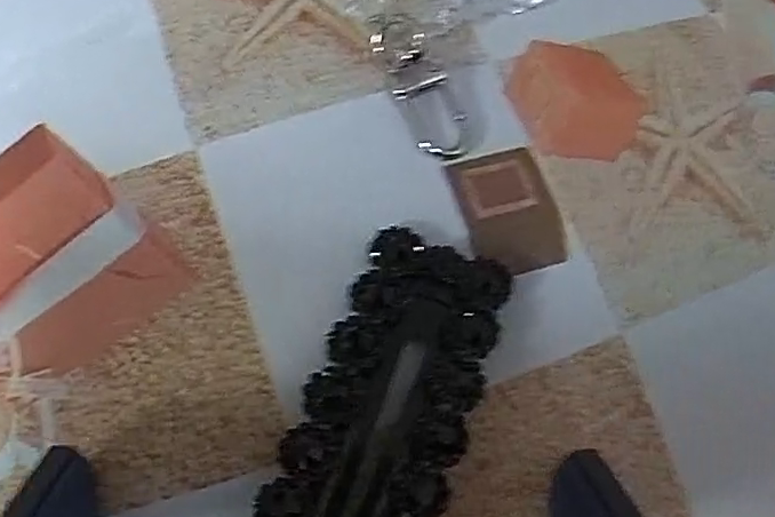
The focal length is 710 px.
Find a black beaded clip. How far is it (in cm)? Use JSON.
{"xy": [381, 438], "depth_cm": 11.4}
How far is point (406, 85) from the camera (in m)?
0.145
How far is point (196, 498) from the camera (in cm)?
11.9
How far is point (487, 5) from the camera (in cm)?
15.2
